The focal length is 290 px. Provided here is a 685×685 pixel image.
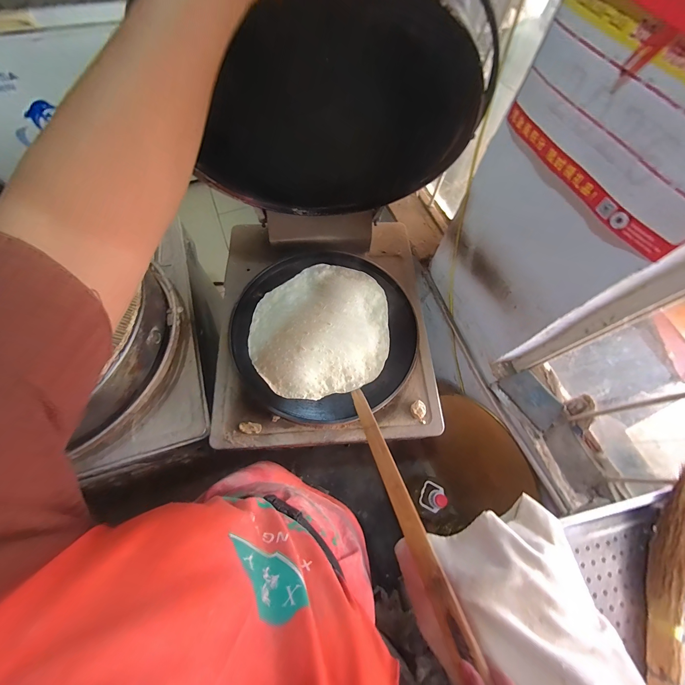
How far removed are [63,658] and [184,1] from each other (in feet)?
1.293

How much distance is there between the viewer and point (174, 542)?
0.222 meters

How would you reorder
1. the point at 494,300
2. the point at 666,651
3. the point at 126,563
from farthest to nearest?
1. the point at 494,300
2. the point at 666,651
3. the point at 126,563

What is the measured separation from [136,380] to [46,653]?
25.13 inches

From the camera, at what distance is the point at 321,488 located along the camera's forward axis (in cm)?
138.2

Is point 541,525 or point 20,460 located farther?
point 541,525

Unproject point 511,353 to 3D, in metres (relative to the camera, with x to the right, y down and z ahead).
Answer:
(0.500, 0.031, 0.860)

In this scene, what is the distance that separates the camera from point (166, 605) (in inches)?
6.96

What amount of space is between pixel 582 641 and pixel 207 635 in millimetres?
582

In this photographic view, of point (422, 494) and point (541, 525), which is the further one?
point (422, 494)

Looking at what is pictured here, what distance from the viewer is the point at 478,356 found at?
0.985 metres

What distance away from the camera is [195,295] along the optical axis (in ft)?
3.412

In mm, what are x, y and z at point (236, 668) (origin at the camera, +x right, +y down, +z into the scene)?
(-67, 207, 185)

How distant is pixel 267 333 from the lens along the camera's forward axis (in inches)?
32.57

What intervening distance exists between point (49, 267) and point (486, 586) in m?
0.659

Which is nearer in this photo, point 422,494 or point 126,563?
point 126,563

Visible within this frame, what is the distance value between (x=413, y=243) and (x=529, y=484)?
2.925 feet

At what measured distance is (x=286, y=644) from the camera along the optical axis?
0.701 feet

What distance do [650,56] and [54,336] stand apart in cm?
73.2

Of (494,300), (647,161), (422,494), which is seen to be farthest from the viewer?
(422,494)

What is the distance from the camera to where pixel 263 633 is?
0.211m

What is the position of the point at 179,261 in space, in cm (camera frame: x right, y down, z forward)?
(-54.7, -27.1, 97.9)

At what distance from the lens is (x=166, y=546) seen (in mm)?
216
